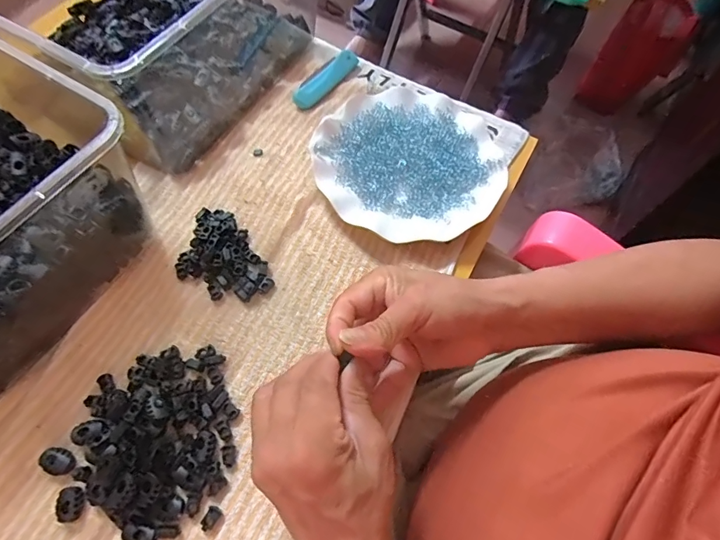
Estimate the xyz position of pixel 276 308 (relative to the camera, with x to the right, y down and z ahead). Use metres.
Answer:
(-0.072, 0.034, 0.374)

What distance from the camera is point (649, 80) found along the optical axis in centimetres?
118.0

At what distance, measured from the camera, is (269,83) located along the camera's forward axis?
488 mm

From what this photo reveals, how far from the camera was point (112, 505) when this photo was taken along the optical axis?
29.2 cm

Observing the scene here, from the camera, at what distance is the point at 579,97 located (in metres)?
1.224

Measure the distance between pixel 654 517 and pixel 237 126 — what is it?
0.463 metres

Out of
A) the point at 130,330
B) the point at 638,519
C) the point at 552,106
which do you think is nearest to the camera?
the point at 638,519

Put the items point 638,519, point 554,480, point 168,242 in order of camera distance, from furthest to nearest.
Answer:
point 168,242 → point 554,480 → point 638,519

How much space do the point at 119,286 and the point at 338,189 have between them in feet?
0.688

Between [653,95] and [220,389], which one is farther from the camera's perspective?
[653,95]

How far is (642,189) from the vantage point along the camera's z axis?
3.378ft

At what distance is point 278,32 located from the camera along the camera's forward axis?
1.645 ft

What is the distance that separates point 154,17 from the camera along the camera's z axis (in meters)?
0.500

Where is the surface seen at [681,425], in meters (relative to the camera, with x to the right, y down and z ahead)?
(0.181, 0.087, 0.243)

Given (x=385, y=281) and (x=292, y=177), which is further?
(x=292, y=177)

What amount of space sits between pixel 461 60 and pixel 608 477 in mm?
1318

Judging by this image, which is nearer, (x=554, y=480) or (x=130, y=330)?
(x=554, y=480)

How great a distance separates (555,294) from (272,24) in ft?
1.451

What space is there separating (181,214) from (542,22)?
1.064 meters

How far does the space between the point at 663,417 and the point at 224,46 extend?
52.2 centimetres

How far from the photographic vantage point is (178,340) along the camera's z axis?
357 millimetres

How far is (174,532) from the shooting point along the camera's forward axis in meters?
0.296

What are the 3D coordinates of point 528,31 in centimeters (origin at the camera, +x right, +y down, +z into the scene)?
(43.0, -60.9, 110.2)
